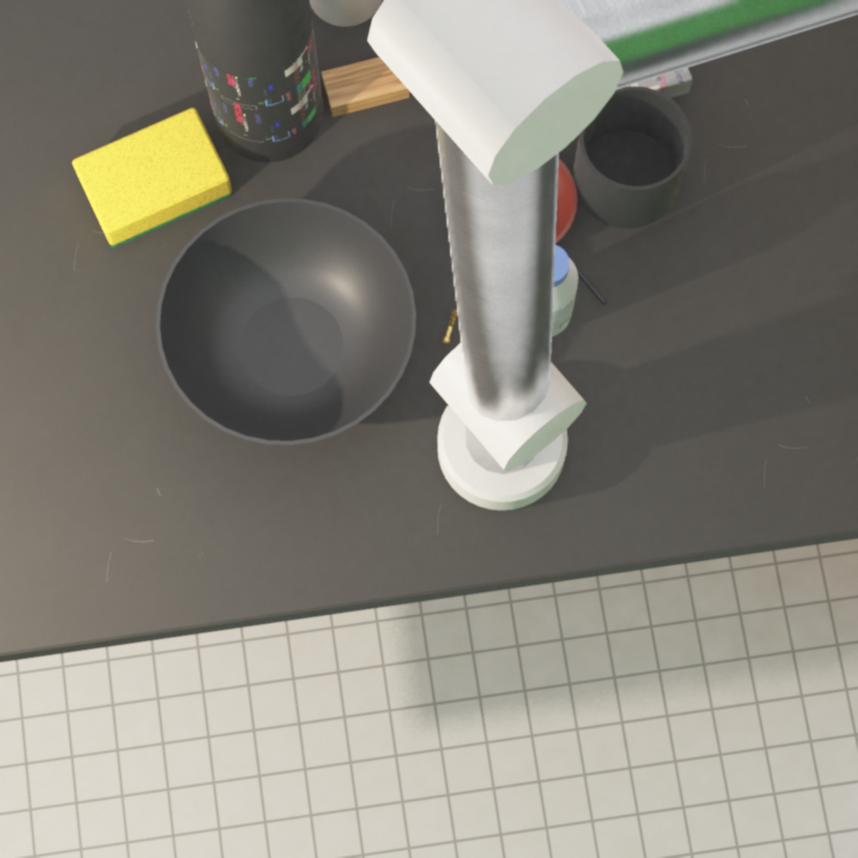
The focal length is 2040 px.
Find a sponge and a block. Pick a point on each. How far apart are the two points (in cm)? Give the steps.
Sponge: pixel (153, 178), depth ~ 160.4 cm
Block: pixel (362, 86), depth ~ 164.3 cm
Gap across the image ~ 18.1 cm
Depth gap = 164.3 - 160.4 = 3.9 cm
Straight-line distance = sqrt(gap across the image**2 + depth gap**2) = sqrt(18.1**2 + 3.9**2) = 18.5 cm
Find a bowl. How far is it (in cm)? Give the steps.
Pixel: (286, 321)
Edges: (156, 321), (415, 321)
Apparent span = 415 - 156 = 259 px
Real span ~ 19.5 cm
Depth = focal length * real span / apparent span = 2040 * 19.5 / 259 = 153.6 cm
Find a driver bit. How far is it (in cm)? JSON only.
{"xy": [590, 286], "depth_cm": 161.1}
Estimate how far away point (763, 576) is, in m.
2.30
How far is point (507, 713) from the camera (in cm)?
225.8
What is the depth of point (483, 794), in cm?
223.4
